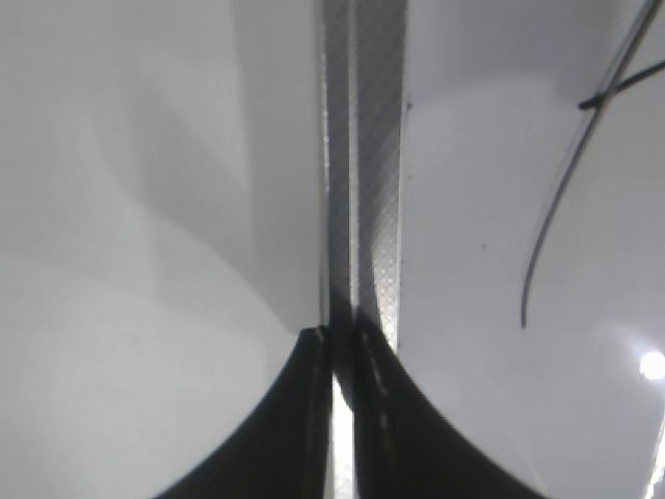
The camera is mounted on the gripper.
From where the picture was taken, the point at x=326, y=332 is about 115 mm away.
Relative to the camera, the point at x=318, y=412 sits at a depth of 85 mm.
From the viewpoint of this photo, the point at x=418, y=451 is 71 mm away.
